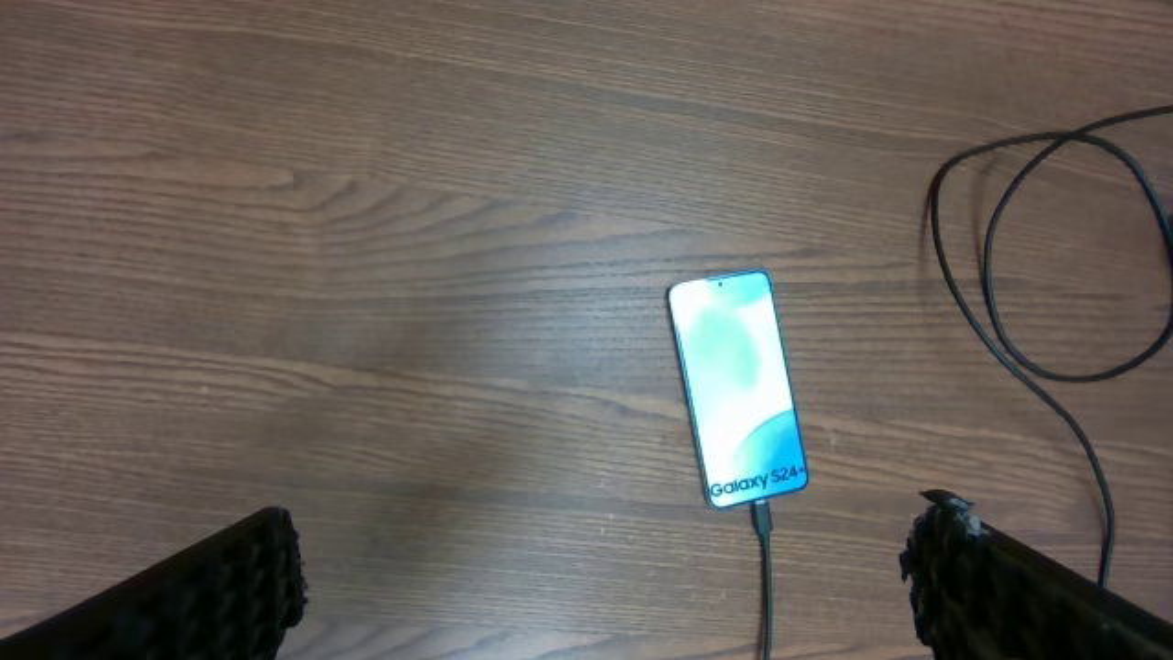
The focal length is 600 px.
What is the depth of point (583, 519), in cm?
40.2
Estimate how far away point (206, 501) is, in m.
0.367
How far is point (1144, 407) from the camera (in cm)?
47.3
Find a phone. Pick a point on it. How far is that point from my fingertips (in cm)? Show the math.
Where the fingertips would meet: pixel (581, 542), depth: about 9.5 cm
Phone: pixel (730, 347), depth: about 41.4 cm
Ahead = object depth - fingertip depth = 41.4 - 9.5 = 31.9 cm
Right of the fingertips: about 10.0 cm
Down from the fingertips: about -2.2 cm
Total distance = sqrt(ahead^2 + right^2 + down^2) = sqrt(31.9^2 + 10.0^2 + (-2.2)^2) = 33.5 cm
